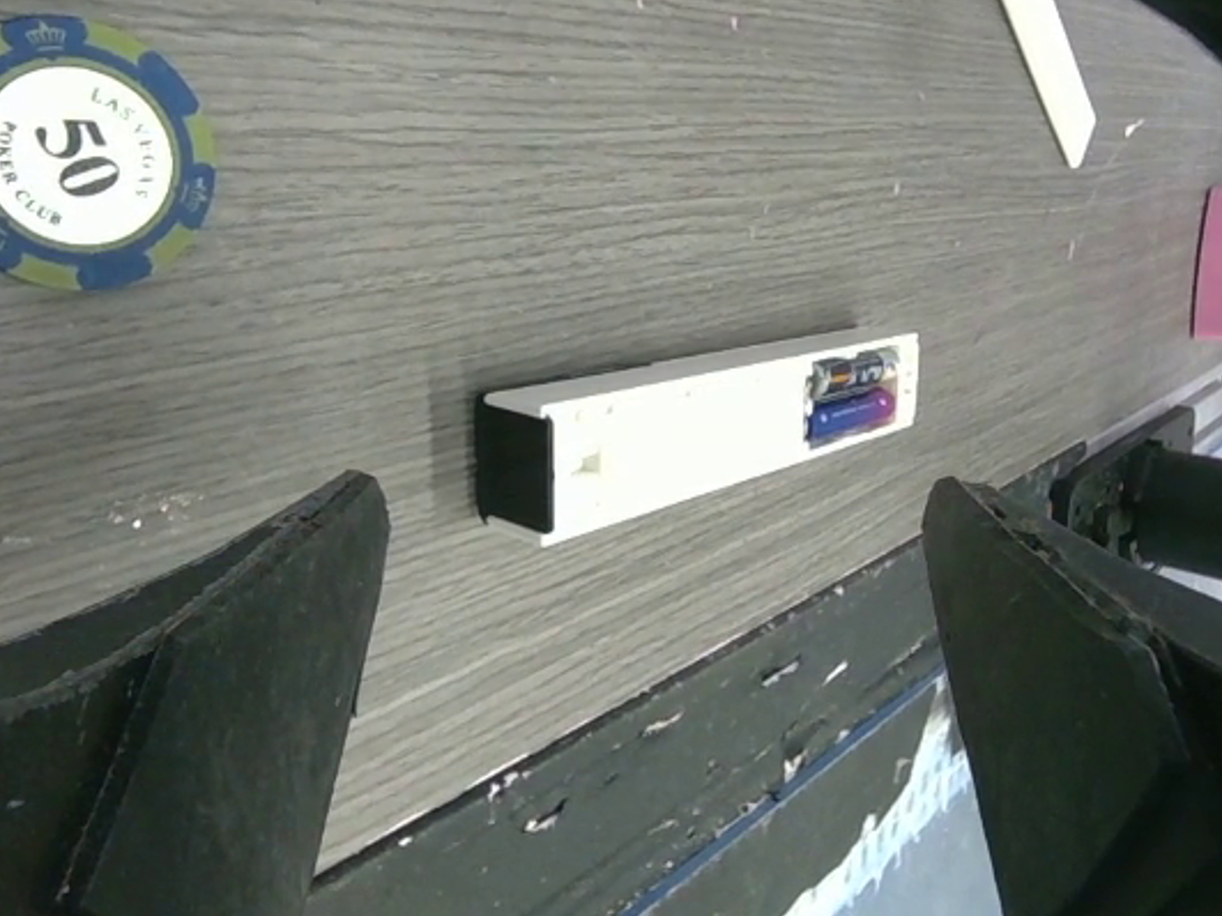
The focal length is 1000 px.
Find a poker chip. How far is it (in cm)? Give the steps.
Pixel: (63, 139)
Endpoints: (63, 17), (63, 288)
Apparent size = 288 - 17 = 271 px
Real size ≈ 3.9 cm
Depth = focal length * real size / apparent size = 1000 * 3.9 / 271 = 14.4 cm
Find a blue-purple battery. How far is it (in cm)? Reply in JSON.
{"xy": [864, 413], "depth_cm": 28.8}
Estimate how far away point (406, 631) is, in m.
0.205
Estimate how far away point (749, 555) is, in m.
0.292
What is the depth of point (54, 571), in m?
0.154
